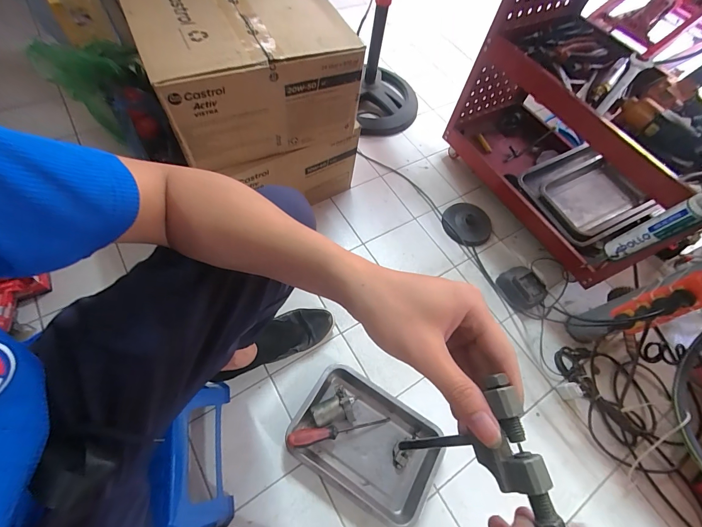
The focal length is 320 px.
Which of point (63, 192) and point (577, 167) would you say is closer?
point (63, 192)

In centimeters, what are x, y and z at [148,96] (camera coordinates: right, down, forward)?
(-52.1, -42.9, 83.4)

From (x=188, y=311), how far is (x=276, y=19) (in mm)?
641

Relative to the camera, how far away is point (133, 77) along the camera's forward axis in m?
0.831

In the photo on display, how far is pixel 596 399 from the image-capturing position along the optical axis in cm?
78.1

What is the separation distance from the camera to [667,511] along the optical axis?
0.707 m

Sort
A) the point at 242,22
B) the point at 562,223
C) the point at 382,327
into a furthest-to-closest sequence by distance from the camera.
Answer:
the point at 562,223 → the point at 242,22 → the point at 382,327

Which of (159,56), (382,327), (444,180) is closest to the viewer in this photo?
(382,327)

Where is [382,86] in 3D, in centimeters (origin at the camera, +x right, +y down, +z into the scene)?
(11.6, -64.1, 117.1)

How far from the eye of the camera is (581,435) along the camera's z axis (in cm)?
77.9

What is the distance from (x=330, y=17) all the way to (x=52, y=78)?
72.8 centimetres

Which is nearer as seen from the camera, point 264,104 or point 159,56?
point 159,56

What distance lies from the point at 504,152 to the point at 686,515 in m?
1.020

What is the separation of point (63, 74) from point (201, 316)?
0.886 m

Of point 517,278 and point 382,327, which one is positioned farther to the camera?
point 517,278

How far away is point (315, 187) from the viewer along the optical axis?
3.064 ft

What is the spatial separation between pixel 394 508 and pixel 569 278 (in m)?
0.762

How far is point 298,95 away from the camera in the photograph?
0.644 metres

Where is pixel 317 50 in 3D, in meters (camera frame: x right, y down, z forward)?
(-0.062, -0.389, 0.590)

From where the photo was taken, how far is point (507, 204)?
3.435ft

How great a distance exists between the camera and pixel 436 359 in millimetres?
204

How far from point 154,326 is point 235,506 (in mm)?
514

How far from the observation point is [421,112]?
4.037 ft
